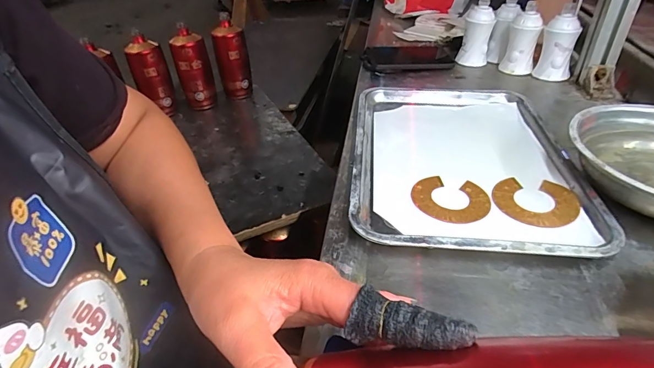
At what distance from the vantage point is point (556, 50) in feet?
2.152

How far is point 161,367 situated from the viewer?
0.884 ft

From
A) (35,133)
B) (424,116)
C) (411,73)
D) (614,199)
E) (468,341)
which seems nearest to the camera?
(468,341)

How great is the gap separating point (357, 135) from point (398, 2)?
28.14 inches

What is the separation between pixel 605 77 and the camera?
62.5 centimetres

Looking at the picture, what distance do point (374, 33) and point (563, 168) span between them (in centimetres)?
80.4

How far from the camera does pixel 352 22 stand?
1.413 metres

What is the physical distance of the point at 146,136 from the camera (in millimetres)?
345

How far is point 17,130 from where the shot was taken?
20.3cm

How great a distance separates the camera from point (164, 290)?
0.277m

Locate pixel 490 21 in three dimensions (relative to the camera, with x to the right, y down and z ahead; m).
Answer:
(0.302, -0.300, 0.708)

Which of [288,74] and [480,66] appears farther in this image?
[288,74]

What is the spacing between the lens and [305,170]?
2.429ft

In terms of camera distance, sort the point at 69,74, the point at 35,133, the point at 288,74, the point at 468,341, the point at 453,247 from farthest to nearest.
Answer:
the point at 288,74 → the point at 453,247 → the point at 69,74 → the point at 35,133 → the point at 468,341

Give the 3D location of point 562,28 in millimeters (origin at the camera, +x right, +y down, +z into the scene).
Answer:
(392, -259, 637)

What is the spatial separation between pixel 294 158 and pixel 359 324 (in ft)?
2.010

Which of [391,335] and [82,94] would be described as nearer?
[391,335]

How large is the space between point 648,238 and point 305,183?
1.608ft

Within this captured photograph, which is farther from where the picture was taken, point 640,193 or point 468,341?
point 640,193

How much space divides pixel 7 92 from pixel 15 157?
1.51 inches

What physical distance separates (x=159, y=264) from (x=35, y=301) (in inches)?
3.80

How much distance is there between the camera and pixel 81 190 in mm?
228

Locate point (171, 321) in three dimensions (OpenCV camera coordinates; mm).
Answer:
(-114, 101, 281)
